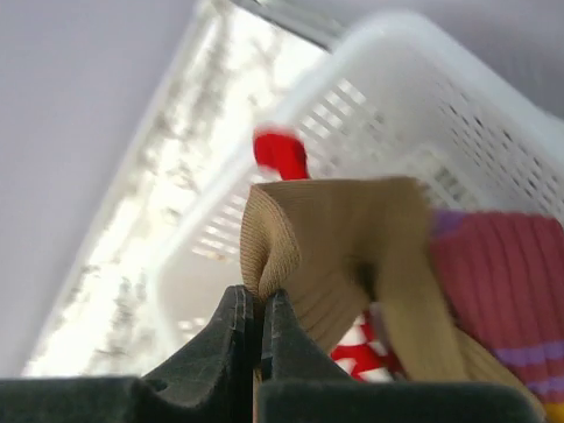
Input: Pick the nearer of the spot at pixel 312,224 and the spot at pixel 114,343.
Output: spot at pixel 312,224
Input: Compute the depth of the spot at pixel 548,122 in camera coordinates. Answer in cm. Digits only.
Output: 20.5
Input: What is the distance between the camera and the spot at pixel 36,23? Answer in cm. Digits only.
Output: 41.6
